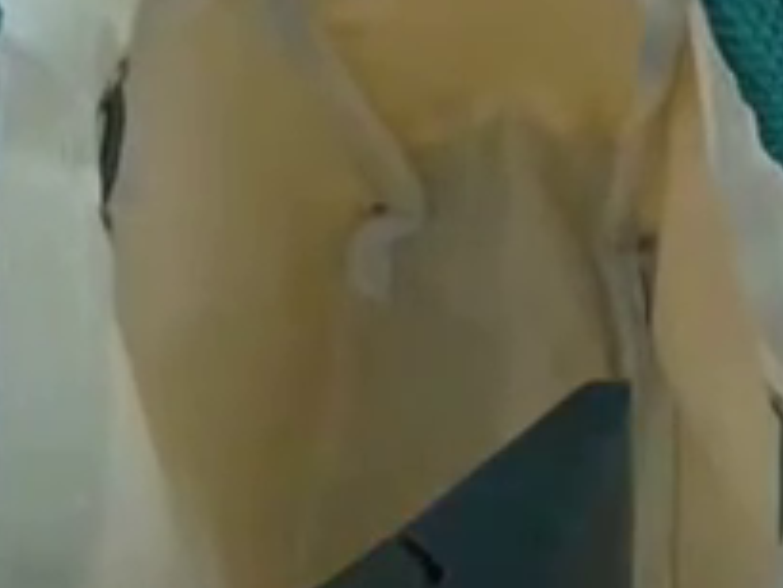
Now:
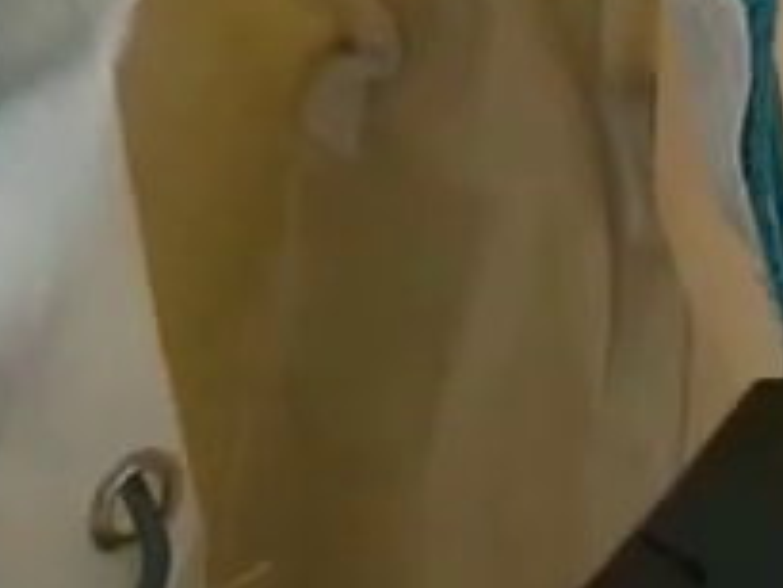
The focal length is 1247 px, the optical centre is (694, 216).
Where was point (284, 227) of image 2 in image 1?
[339, 369]
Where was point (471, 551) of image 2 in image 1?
out of view
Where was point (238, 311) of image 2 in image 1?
[301, 442]
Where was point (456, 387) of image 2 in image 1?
hidden
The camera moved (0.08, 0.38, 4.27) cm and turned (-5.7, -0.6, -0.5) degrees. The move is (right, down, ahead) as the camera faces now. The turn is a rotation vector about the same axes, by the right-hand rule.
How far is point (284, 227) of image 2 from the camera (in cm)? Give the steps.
Same point in image 1: (339, 369)
Lens distortion: small
Without the rotation = (339, 369) rotated by (5.7, 0.6, 0.5) degrees = (355, 241)
Disparity in x = 355 - 284 = 71 px
Pixels from centre = 355 - 694 = -339 px
Depth = (focal length · move right - pixels from centre · move ahead) / disparity = (1247 · 0.08 - (-339) · 4.27) / 71 = (99.76 - (-1447.53)) / 71 = 1547.29 / 71 = 21.8 cm
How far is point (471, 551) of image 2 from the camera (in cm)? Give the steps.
Same point in image 1: out of view, so can't triangulate
Depth by eye ≈ 20.7 cm
